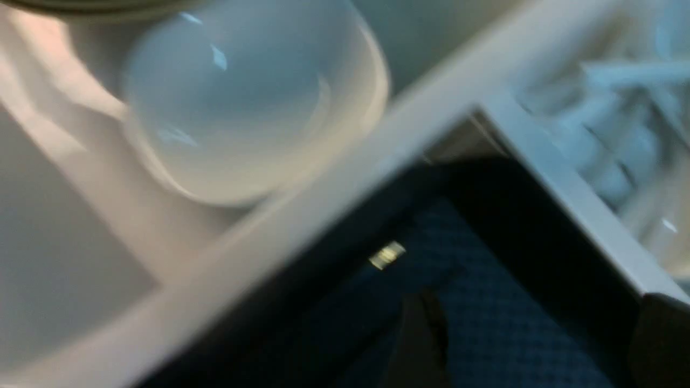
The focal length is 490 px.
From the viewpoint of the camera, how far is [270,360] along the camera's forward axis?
0.993 feet

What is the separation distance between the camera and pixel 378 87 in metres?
0.293

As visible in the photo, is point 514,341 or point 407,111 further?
point 514,341

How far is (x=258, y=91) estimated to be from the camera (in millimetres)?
309

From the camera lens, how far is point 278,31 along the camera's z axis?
30.8cm

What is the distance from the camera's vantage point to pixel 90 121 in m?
0.339

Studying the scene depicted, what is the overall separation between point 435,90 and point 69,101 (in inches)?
10.45

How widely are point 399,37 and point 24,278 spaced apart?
30.1 centimetres

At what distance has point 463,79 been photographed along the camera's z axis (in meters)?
0.215

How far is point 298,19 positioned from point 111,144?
155 mm

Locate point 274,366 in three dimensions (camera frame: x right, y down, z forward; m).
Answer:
(-0.050, 0.101, 0.302)

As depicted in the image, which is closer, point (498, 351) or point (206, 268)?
point (206, 268)

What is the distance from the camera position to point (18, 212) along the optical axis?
0.331 metres

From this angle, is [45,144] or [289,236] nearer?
[289,236]

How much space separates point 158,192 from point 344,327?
15.7 cm

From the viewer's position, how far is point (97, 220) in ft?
1.089

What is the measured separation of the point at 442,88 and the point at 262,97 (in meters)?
0.136

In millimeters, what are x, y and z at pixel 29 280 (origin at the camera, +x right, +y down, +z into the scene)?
(-215, 51, 324)

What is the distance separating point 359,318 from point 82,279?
0.185m

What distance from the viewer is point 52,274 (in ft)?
1.067

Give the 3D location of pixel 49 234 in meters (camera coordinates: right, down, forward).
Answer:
(-0.205, 0.021, 0.329)
